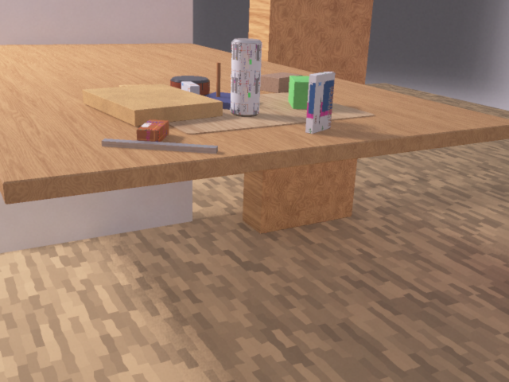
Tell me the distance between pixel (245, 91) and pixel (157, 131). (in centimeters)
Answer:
Approx. 24.1 cm.
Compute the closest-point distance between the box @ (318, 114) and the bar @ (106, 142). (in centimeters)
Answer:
Approx. 19.1 cm.
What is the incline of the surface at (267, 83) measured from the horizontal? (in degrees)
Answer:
Approx. 90 degrees.
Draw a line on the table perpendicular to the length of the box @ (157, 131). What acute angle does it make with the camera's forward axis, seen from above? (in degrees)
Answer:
Approx. 85 degrees.
